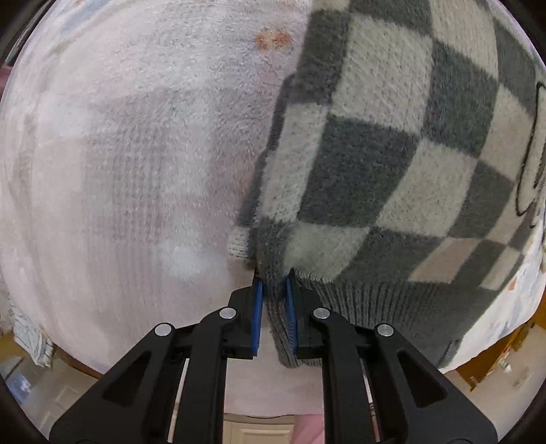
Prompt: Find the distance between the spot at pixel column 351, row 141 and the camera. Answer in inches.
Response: 5.1 inches

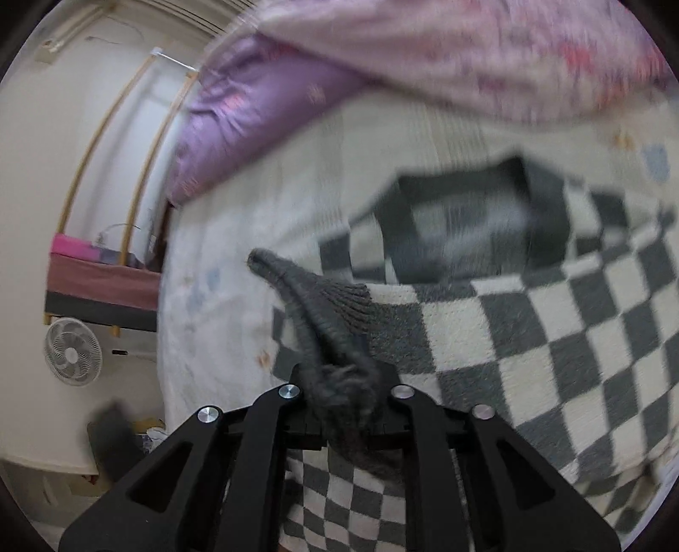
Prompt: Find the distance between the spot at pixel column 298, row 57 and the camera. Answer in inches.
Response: 16.2 inches

